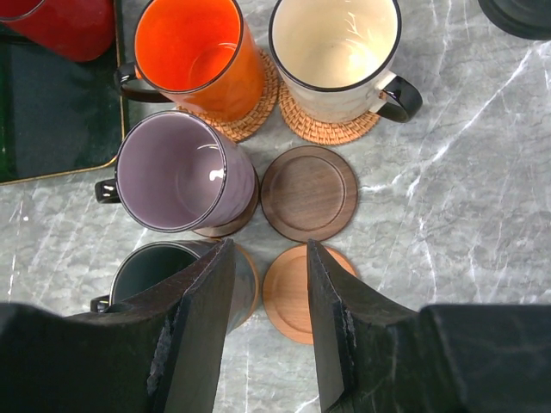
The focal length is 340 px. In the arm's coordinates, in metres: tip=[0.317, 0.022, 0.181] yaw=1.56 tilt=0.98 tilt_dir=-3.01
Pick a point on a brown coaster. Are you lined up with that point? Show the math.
Brown coaster: pixel (308, 189)
Spot straight below the gripper: (316, 240)
Gap right in the picture ≈ -0.006 m
Gap up in the picture ≈ 0.047 m
Picture right, in the arm's axes = (cos(yaw), sin(yaw)) = (cos(1.56), sin(1.56)) = (0.011, 1.000)
Picture up, in the arm's axes = (-sin(yaw), cos(yaw)) = (-1.000, 0.011)
Move = gap right * picture right + gap up * picture up = -0.006 * (0.011, 1.000) + 0.047 * (-1.000, 0.011) = (-0.047, -0.005) m
Target = tip + move = (0.317, 0.022) + (-0.047, -0.005) = (0.270, 0.017) m
Length of the move = sqrt((-0.047)^2 + (-0.005)^2) = 0.047 m
Lined up (within 0.02 m)? 0.047 >= 0.02, so no
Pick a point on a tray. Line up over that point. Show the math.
Tray: pixel (64, 114)
Spot straight below the gripper: (316, 240)
Gap right in the picture ≈ -0.279 m
Gap up in the picture ≈ 0.140 m
Picture right, in the arm's axes = (cos(yaw), sin(yaw)) = (cos(1.56), sin(1.56)) = (0.011, 1.000)
Picture up, in the arm's axes = (-sin(yaw), cos(yaw)) = (-1.000, 0.011)
Move = gap right * picture right + gap up * picture up = -0.279 * (0.011, 1.000) + 0.140 * (-1.000, 0.011) = (-0.143, -0.277) m
Target = tip + move = (0.317, 0.022) + (-0.143, -0.277) = (0.174, -0.255) m
Length of the move = sqrt((-0.143)^2 + (-0.277)^2) = 0.312 m
Lined up before moving (within 0.02 m)? 0.312 >= 0.02, so no
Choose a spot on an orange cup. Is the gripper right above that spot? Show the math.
Orange cup: pixel (195, 51)
Spot straight below the gripper: (316, 240)
Gap right in the picture ≈ -0.109 m
Gap up in the picture ≈ 0.180 m
Picture right, in the arm's axes = (cos(yaw), sin(yaw)) = (cos(1.56), sin(1.56)) = (0.011, 1.000)
Picture up, in the arm's axes = (-sin(yaw), cos(yaw)) = (-1.000, 0.011)
Move = gap right * picture right + gap up * picture up = -0.109 * (0.011, 1.000) + 0.180 * (-1.000, 0.011) = (-0.181, -0.107) m
Target = tip + move = (0.317, 0.022) + (-0.181, -0.107) = (0.136, -0.085) m
Length of the move = sqrt((-0.181)^2 + (-0.107)^2) = 0.210 m
Lined up (within 0.02 m)? 0.210 >= 0.02, so no
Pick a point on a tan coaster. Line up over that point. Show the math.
Tan coaster: pixel (239, 129)
Spot straight below the gripper: (316, 240)
Gap right in the picture ≈ -0.072 m
Gap up in the picture ≈ 0.107 m
Picture right, in the arm's axes = (cos(yaw), sin(yaw)) = (cos(1.56), sin(1.56)) = (0.011, 1.000)
Picture up, in the arm's axes = (-sin(yaw), cos(yaw)) = (-1.000, 0.011)
Move = gap right * picture right + gap up * picture up = -0.072 * (0.011, 1.000) + 0.107 * (-1.000, 0.011) = (-0.108, -0.071) m
Target = tip + move = (0.317, 0.022) + (-0.108, -0.071) = (0.209, -0.049) m
Length of the move = sqrt((-0.108)^2 + (-0.071)^2) = 0.129 m
Lined up before moving (within 0.02 m)? 0.129 >= 0.02, so no
